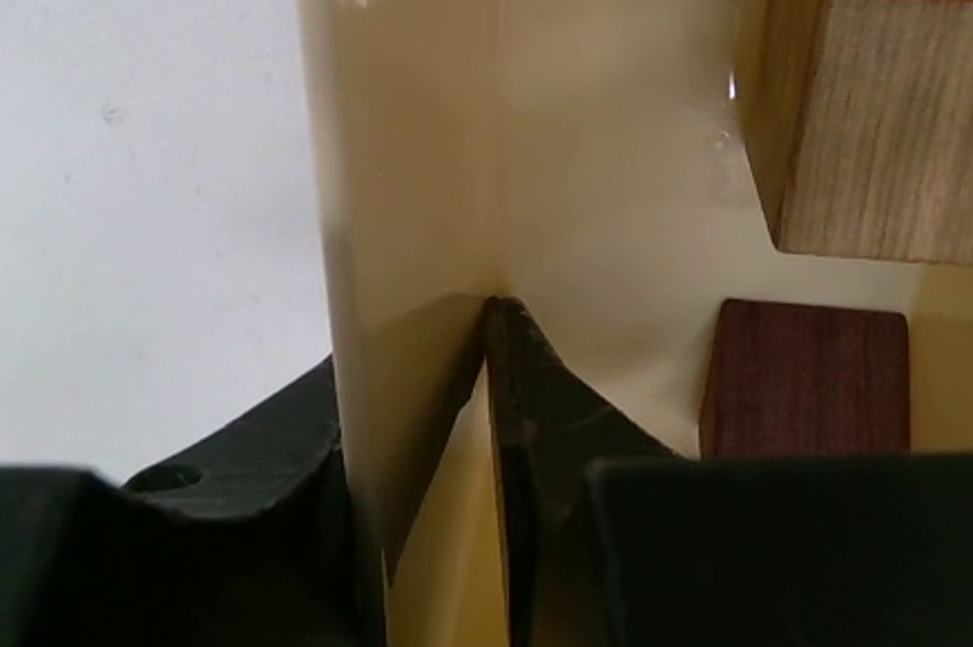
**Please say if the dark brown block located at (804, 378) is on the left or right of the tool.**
right

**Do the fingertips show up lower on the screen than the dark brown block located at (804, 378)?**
no

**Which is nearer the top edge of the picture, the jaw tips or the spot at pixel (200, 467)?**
the jaw tips

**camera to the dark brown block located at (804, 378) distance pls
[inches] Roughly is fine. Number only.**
6

